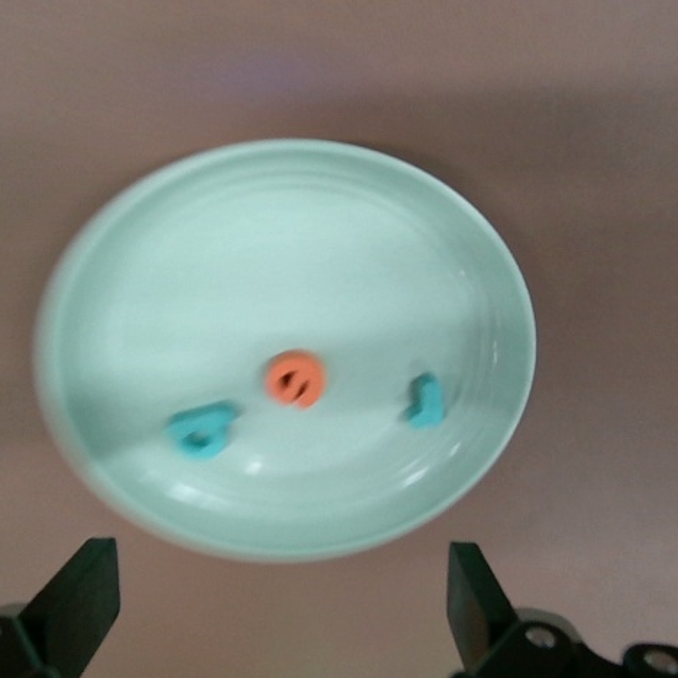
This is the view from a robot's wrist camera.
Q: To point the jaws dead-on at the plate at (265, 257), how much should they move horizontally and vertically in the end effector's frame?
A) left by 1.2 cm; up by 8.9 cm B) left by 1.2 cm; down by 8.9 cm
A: A) left by 1.2 cm; up by 8.9 cm
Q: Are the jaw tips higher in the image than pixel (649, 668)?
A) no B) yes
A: B) yes
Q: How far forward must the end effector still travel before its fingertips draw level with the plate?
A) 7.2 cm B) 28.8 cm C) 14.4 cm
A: A) 7.2 cm
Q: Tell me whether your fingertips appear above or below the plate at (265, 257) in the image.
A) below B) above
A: A) below
